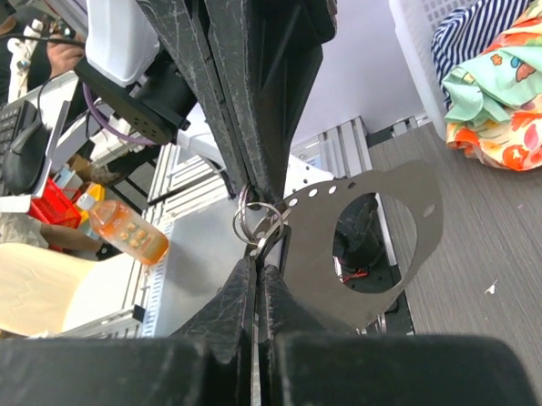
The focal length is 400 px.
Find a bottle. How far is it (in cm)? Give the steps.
Position in the image: (118, 225)
Edge pixels: (81, 195), (161, 258)
Apparent size = sqrt((161 - 81)^2 + (258 - 195)^2) = 102 px
Physical size ≈ 20.4 cm
Depth = focal length * physical size / apparent size = 400 * 20.4 / 102 = 80.0 cm
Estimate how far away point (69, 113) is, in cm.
51.4
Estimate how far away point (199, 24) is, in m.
0.13
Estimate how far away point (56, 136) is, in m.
0.50
